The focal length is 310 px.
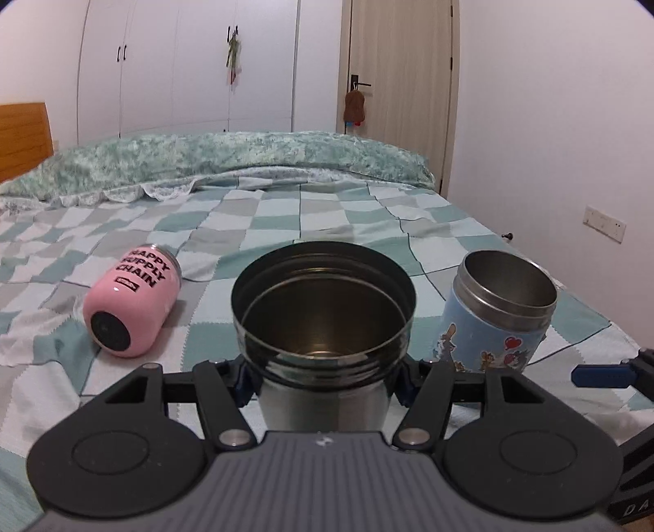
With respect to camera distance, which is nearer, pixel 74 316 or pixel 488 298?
pixel 488 298

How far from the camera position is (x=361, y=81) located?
1.850 m

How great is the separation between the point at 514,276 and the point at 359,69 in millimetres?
2145

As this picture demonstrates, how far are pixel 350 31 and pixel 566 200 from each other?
1.769 m

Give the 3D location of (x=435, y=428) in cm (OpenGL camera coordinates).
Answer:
(2.6, -3.7, -6.3)

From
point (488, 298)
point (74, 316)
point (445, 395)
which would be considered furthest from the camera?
point (74, 316)

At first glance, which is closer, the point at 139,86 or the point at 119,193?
the point at 119,193

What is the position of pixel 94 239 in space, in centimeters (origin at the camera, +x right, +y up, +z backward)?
(-48.1, 7.1, -50.0)

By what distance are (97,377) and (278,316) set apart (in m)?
0.216

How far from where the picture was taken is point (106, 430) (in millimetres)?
51

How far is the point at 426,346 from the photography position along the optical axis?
0.958ft

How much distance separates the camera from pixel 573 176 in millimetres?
1104

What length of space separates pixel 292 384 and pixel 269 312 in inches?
1.98

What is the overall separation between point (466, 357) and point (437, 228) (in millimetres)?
412

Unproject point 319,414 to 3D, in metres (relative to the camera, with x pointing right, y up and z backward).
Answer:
(-0.002, -0.051, -0.103)

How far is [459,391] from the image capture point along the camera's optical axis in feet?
0.297

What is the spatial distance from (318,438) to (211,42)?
2.351m

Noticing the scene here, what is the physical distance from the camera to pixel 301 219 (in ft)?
2.112

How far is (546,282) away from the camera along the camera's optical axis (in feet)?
0.618

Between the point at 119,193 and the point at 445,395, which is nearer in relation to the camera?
the point at 445,395

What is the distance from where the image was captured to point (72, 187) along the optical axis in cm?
80.4

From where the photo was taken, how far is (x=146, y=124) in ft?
5.735

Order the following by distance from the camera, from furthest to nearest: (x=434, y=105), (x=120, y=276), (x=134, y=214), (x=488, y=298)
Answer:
(x=434, y=105)
(x=134, y=214)
(x=120, y=276)
(x=488, y=298)
